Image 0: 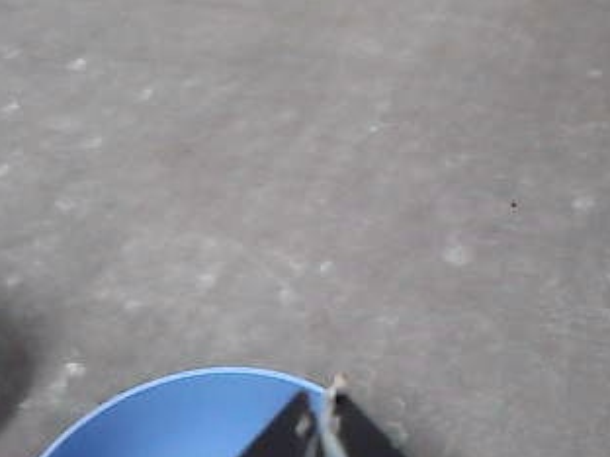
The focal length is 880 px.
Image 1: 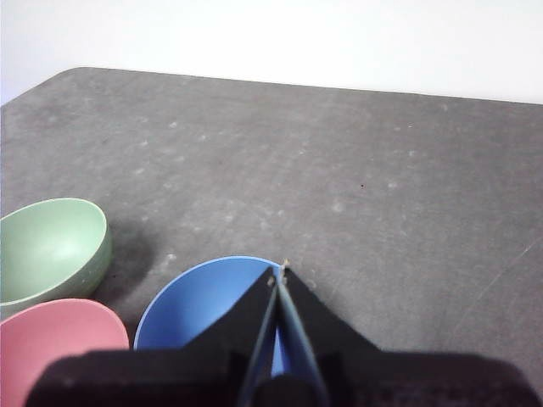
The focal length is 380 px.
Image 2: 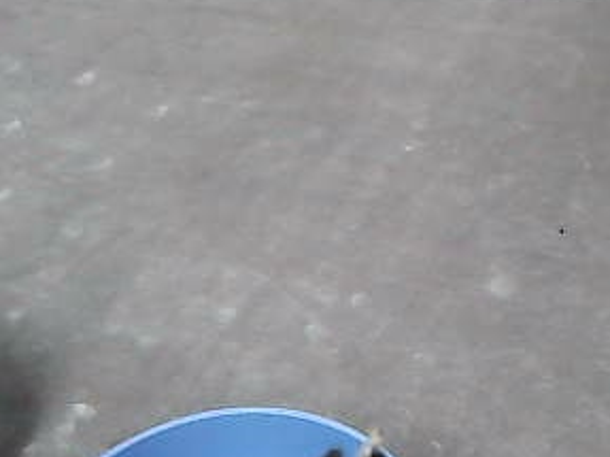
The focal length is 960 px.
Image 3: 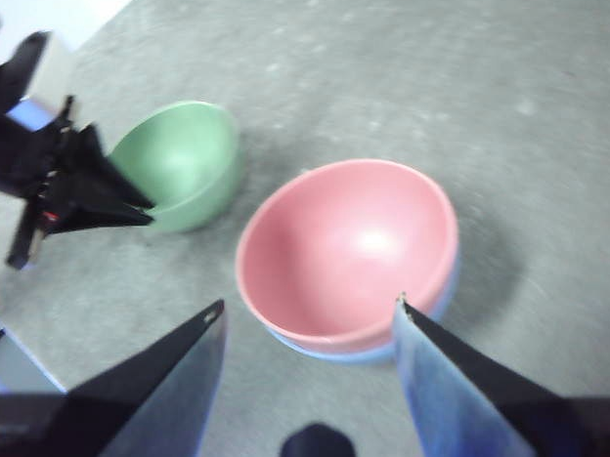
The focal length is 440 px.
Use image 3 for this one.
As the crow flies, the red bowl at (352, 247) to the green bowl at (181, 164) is 25.0 cm.
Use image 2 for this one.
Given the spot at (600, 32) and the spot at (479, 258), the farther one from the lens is the spot at (600, 32).
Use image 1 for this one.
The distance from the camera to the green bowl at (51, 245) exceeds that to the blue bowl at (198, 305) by 10.1 cm.
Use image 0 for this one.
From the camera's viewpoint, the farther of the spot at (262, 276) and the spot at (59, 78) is the spot at (59, 78).
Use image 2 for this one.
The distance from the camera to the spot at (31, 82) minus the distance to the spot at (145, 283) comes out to 18.8 cm.
